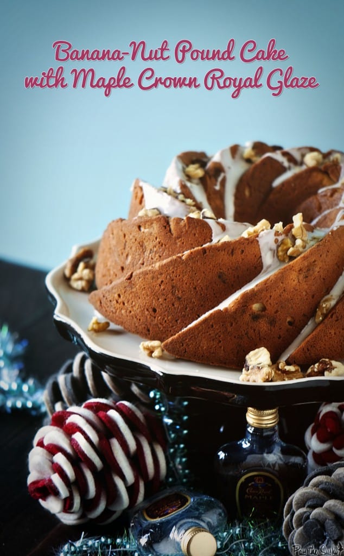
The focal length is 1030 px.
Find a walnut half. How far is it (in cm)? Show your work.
Pixel: (81, 270)
Endpoints: (77, 290), (84, 247)
Span in the image = √((84 − 77)² + (290 − 247)²) = 44 px
Real span ≈ 3.1 cm
Distance from the camera = focal length × real span ÷ span in the image = 1030 × 3.1 ÷ 44 = 72.6 cm
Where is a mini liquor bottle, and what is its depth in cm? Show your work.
Pixel: (259, 468)
Endpoints: (246, 516), (275, 409)
Span in the image = √((275 − 246)² + (516 − 409)²) = 111 px
Real span ≈ 6.7 cm
Distance from the camera = focal length × real span ÷ span in the image = 1030 × 6.7 ÷ 111 = 62.2 cm
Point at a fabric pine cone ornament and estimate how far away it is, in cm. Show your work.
Pixel: (96, 460)
Endpoints: (28, 490), (164, 431)
Span in the image = √((164 − 28)² + (490 − 431)²) = 148 px
Real span ≈ 8.8 cm
Distance from the camera = focal length × real span ÷ span in the image = 1030 × 8.8 ÷ 148 = 61.2 cm
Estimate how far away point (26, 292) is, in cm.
99.5
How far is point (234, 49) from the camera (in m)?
0.843
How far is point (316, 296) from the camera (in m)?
0.622
